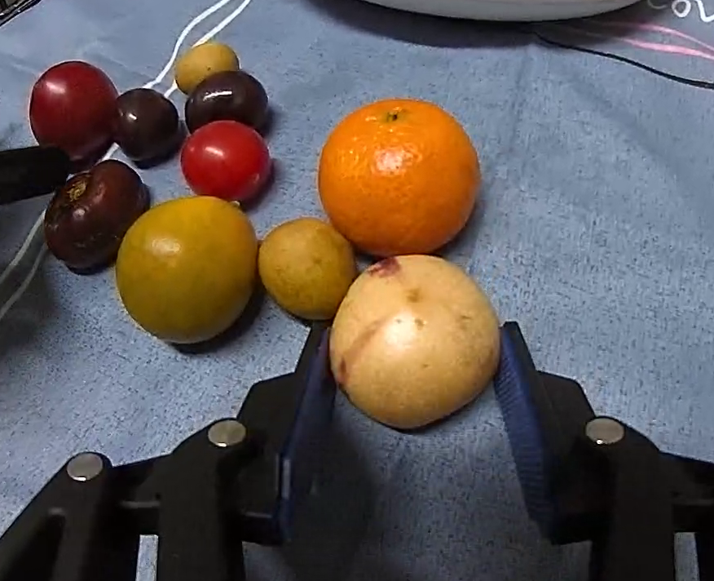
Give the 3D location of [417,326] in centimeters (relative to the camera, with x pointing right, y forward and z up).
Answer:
(1.2, 10.4, -0.8)

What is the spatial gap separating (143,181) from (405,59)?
117mm

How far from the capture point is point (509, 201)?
0.492ft

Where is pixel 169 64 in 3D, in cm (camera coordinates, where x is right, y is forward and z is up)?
(-9.4, 21.3, 10.4)

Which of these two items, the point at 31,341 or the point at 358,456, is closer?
the point at 358,456

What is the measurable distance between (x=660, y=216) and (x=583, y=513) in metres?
0.113

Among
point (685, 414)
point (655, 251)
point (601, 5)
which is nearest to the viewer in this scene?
point (685, 414)

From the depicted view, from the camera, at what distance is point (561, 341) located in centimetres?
12.7

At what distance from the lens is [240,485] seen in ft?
0.251

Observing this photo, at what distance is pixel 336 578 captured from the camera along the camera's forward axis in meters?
0.108

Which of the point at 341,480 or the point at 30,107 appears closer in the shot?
the point at 341,480

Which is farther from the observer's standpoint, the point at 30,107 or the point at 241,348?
the point at 30,107

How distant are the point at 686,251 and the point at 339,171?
0.109 m

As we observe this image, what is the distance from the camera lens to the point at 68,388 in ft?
0.464

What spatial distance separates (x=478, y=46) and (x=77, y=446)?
21.2 centimetres

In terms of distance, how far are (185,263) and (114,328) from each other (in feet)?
0.171

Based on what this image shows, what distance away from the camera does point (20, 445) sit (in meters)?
0.132

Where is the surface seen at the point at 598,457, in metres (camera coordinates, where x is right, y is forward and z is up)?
(0.038, 0.073, -0.029)

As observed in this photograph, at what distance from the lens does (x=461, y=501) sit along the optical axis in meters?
0.113

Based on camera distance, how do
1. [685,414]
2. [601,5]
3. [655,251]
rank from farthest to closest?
[601,5]
[655,251]
[685,414]

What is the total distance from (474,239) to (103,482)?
0.117 m

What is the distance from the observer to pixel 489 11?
17.2 centimetres

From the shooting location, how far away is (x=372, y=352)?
0.345 feet
